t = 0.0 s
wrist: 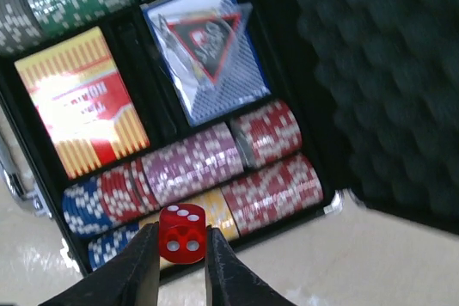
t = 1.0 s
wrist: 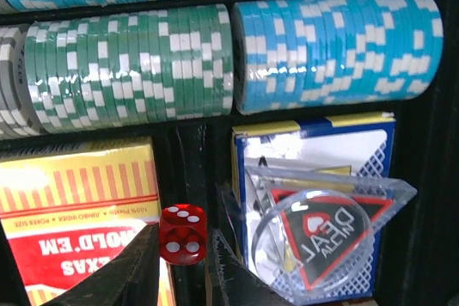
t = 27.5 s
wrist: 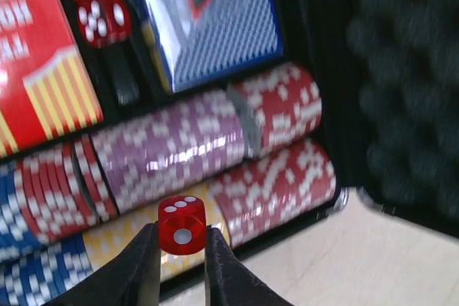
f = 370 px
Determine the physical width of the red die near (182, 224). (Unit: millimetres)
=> 18 millimetres
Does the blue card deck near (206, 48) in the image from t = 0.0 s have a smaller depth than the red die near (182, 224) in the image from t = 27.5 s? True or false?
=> False
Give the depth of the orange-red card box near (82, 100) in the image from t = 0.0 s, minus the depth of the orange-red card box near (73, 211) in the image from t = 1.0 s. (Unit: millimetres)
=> 115 millimetres
